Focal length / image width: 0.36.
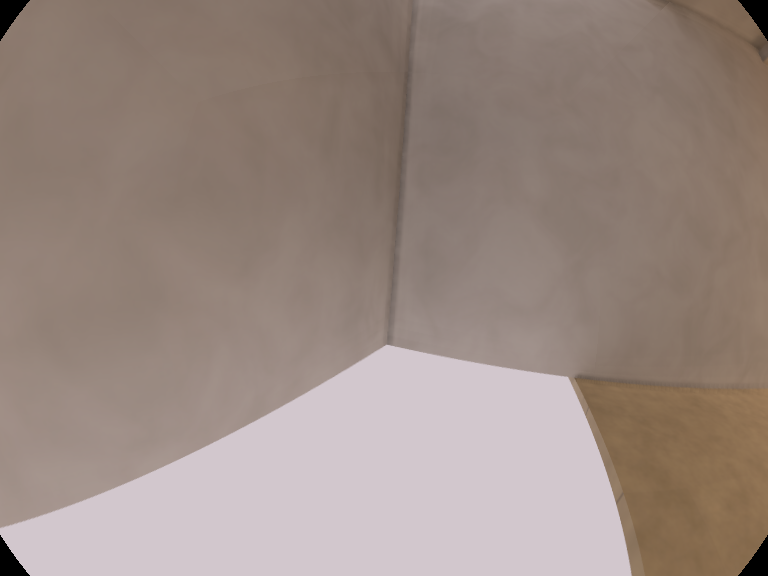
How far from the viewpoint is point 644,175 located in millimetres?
1009

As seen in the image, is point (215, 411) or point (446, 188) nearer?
point (215, 411)

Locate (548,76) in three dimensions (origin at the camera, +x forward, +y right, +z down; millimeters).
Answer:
(1176, 1062, -1365)

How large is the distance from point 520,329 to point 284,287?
127.8 centimetres

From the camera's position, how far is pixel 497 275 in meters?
1.486

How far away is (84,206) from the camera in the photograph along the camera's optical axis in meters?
0.299

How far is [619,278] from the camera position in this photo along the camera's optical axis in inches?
45.76

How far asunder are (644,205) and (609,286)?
552 millimetres

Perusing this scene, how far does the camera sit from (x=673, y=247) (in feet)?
3.172

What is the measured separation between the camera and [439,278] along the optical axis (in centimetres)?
163.7

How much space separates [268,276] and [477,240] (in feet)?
3.824

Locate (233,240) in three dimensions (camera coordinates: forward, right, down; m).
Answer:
(0.698, -0.430, -0.136)

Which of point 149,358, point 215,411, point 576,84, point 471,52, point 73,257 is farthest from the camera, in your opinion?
point 471,52

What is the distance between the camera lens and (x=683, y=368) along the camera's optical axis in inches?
37.09

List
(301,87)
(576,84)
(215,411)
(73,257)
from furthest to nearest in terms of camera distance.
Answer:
(576,84)
(301,87)
(215,411)
(73,257)

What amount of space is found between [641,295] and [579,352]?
52.2 cm

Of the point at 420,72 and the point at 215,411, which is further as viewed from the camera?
the point at 420,72

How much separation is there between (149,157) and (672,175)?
238.4 cm

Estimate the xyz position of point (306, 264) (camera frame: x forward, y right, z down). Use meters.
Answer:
(1.009, -0.293, -0.089)

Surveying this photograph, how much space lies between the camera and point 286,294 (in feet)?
3.053

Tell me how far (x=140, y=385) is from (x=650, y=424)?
6.096 feet

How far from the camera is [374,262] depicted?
59.64 inches
